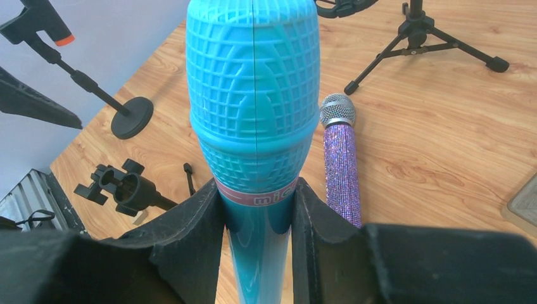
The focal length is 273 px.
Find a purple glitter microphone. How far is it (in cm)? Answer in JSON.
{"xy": [341, 171], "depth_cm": 32.9}
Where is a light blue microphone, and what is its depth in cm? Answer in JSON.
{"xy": [253, 107], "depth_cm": 7.4}
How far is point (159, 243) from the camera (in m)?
0.061
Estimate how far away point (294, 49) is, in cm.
7.0
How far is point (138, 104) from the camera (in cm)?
61.9
